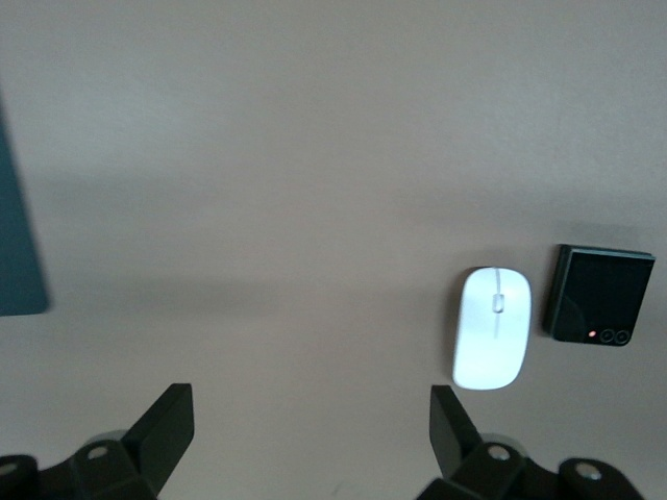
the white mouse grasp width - 2.3 inches
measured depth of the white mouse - 13.1 inches
